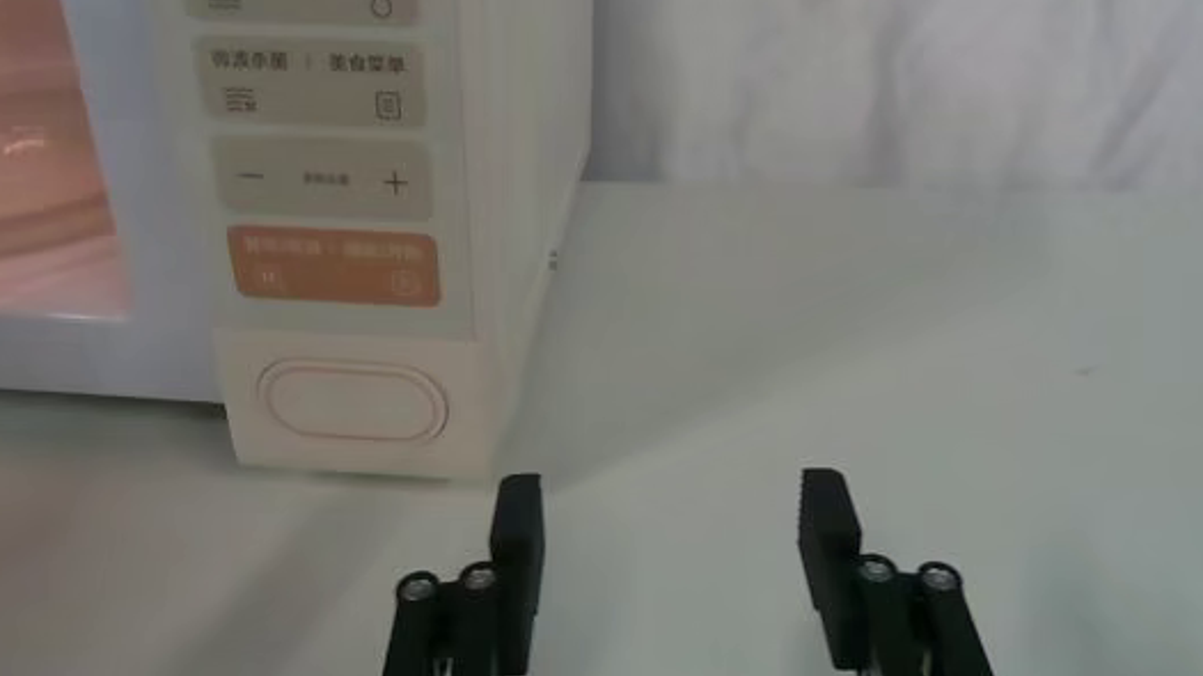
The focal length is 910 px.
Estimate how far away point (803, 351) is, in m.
0.374
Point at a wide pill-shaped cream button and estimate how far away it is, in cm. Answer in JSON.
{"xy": [349, 402], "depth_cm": 26.9}
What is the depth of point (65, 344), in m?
0.302
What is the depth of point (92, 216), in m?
0.360
